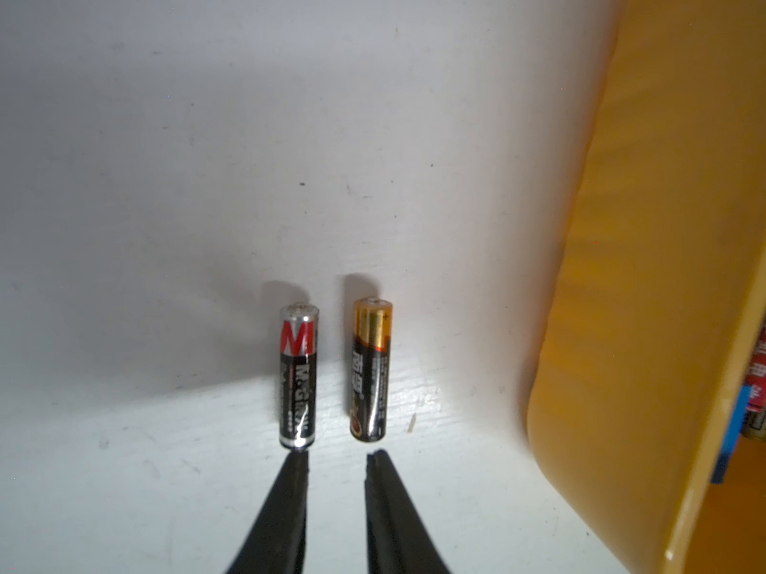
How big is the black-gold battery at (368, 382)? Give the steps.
Real size ≈ 5.0 cm
Opposite edges: (366, 441), (373, 297)
Size in pixels = √((373 − 366)² + (441 − 297)²) = 144 px
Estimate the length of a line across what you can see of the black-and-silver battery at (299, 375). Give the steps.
Real size ≈ 1.2 cm
Opposite edges: (280, 375), (316, 376)
Size in pixels = √((316 − 280)² + (376 − 375)²) = 36 px
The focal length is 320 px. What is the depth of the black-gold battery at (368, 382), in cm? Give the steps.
Depth = focal length × real size / size in pixels = 320 × 5.0 / 144 = 11.1 cm
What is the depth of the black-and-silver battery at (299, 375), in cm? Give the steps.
Depth = focal length × real size / size in pixels = 320 × 1.2 / 36 = 10.7 cm
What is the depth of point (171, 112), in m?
0.100
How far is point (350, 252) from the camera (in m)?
0.117
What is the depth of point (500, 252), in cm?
12.7
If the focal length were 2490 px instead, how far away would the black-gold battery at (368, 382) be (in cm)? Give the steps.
Depth = focal length × real size / size in pixels = 2490 × 5.0 / 144 = 86.5 cm
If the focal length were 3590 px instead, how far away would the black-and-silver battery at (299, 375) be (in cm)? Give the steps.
Depth = focal length × real size / size in pixels = 3590 × 1.2 / 36 = 119.7 cm
